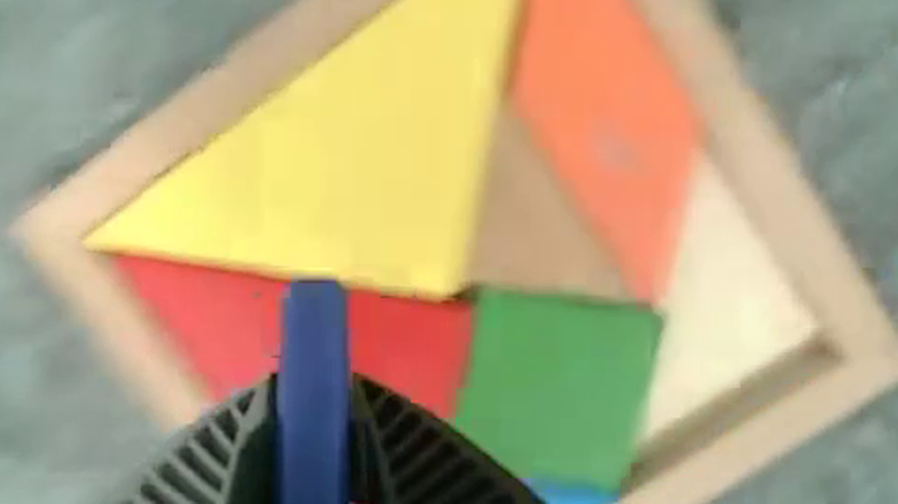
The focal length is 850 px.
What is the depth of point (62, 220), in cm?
13.7
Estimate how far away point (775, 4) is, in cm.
12.8
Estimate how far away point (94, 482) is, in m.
0.156
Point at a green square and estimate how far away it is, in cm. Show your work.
Location: (553, 396)
Opposite edges: (469, 372), (644, 403)
Apparent size = √((644 − 469)² + (403 − 372)²) = 178 px
Real size ≈ 3.0 cm
Distance from the camera = focal length × real size / apparent size = 850 × 3.0 / 178 = 14.3 cm
